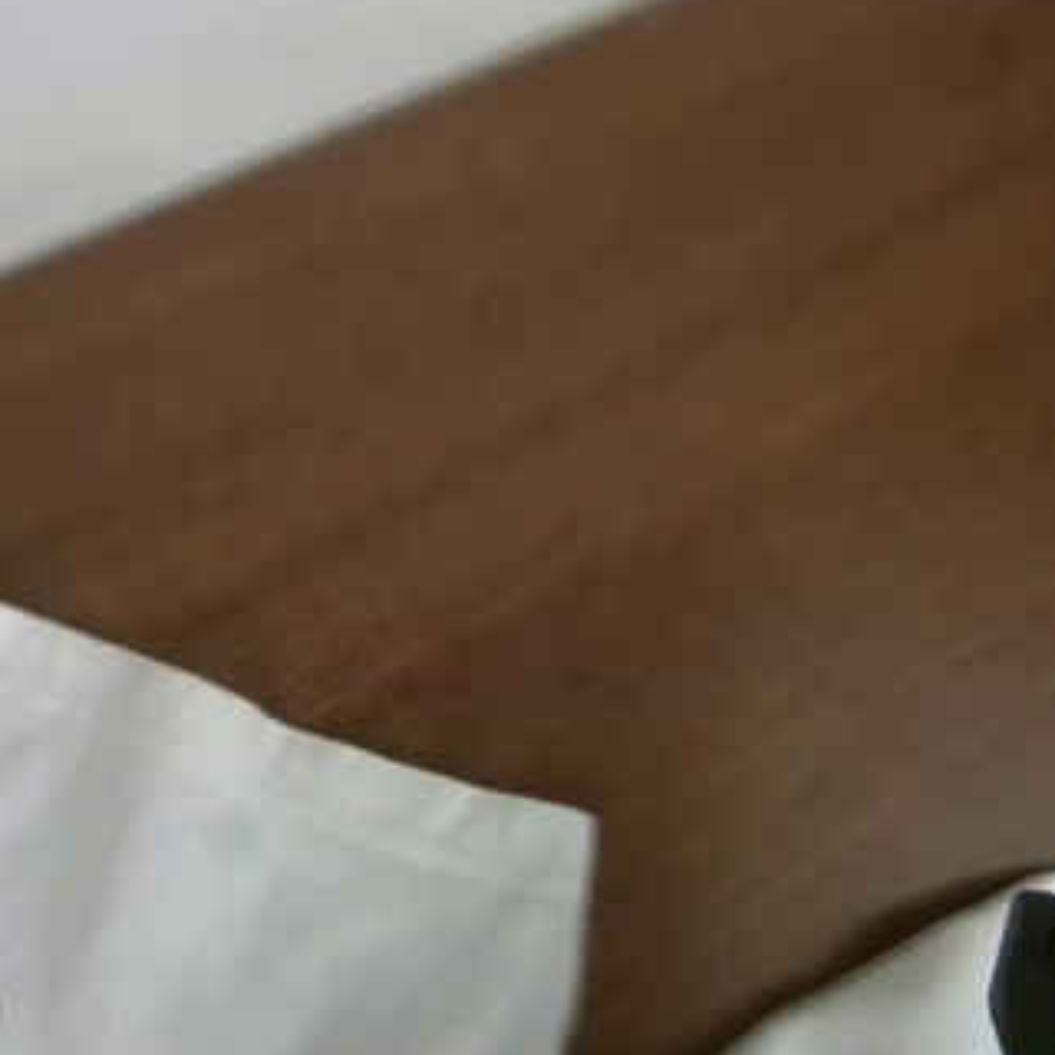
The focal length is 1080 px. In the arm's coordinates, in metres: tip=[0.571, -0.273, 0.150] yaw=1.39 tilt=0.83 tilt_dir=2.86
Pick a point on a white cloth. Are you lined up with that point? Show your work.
White cloth: pixel (281, 914)
Spot straight below the gripper: (416, 972)
Error right in the image ≈ -0.031 m
Error up in the image ≈ 0.012 m
Image right, in the arm's axes = (cos(yaw), sin(yaw)) = (cos(1.39), sin(1.39)) = (0.180, 0.984)
Image up, in the arm's axes = (-sin(yaw), cos(yaw)) = (-0.984, 0.180)
Move = error right * image right + error up * image up = -0.031 * (0.180, 0.984) + 0.012 * (-0.984, 0.180) = (-0.017, -0.028) m
New position = tip + move = (0.571, -0.273) + (-0.017, -0.028) = (0.554, -0.301) m
Length of the move = sqrt((-0.017)^2 + (-0.028)^2) = 0.033 m
Lined up (within 0.02 m)? 0.033 >= 0.02, so no
